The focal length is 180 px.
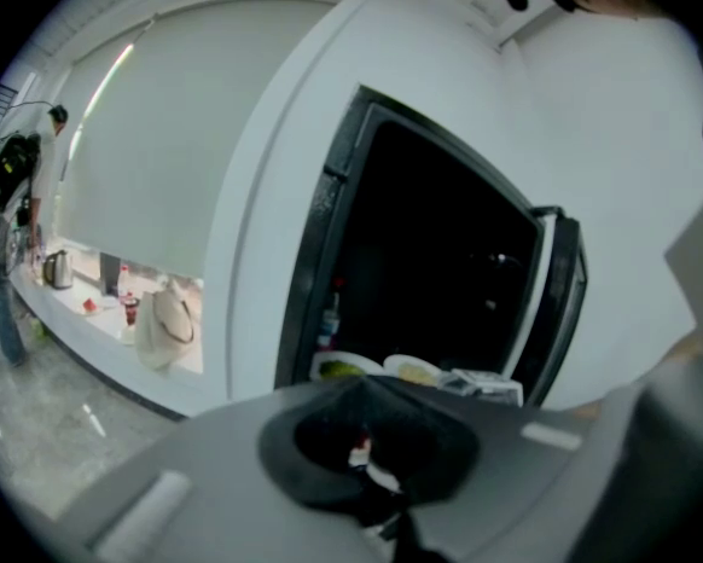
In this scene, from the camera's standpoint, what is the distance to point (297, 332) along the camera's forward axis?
158mm

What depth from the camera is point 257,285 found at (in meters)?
0.50

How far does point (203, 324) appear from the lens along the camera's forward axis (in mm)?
480

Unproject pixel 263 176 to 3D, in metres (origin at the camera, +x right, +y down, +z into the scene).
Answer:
(-0.254, -0.300, 0.459)

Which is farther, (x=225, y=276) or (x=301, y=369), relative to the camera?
(x=225, y=276)

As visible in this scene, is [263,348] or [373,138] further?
[263,348]

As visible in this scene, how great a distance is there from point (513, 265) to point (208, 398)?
984 millimetres

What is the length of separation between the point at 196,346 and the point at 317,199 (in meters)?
0.78

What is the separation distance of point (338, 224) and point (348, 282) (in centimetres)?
33.0

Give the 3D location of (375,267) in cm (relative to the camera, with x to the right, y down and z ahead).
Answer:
(6.3, -3.8, 48.5)

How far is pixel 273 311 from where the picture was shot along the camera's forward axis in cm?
51.5

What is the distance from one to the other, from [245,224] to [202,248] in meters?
0.25

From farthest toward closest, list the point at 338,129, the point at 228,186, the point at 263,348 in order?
the point at 263,348 → the point at 228,186 → the point at 338,129

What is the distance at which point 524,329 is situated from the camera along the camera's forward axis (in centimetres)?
23.3

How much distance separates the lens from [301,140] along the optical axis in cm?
45.4

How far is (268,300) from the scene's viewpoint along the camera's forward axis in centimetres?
51.0

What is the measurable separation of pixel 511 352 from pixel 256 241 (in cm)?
64.5

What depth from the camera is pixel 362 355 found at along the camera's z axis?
520mm

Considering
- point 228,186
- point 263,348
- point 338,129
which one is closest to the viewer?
point 338,129

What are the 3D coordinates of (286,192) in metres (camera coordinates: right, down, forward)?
(-0.184, -0.251, 0.475)

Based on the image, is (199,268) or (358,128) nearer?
(358,128)

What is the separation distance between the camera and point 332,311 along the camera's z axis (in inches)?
16.86

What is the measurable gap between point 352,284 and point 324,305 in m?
0.32
